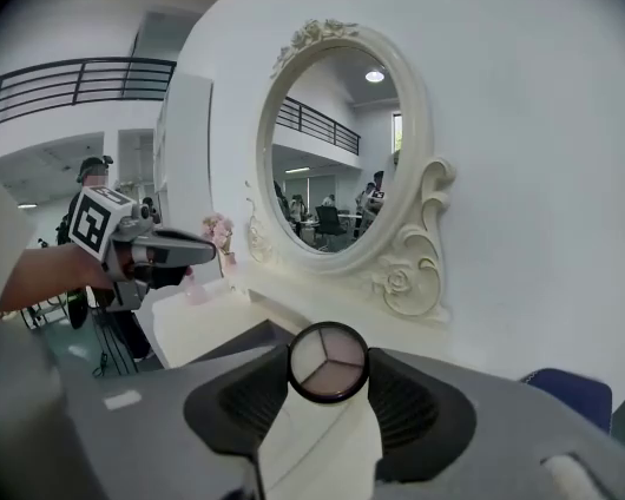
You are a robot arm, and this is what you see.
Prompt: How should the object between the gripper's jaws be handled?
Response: Hold it gently by its rim

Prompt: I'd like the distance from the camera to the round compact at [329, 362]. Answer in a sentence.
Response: That's 9.6 centimeters.

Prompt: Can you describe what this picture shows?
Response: A gripper holds a round, three-section palette in front of a white dressing table with an ornate oval mirror, while another hand-held gripper is visible on the left.

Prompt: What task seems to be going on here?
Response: A hand-held gripper seems to be picking up or placing a round makeup palette at a dressing table.

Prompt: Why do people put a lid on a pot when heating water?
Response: To make it boil faster

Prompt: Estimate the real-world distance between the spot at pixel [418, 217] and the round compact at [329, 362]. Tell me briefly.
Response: 29.2 centimeters or so.

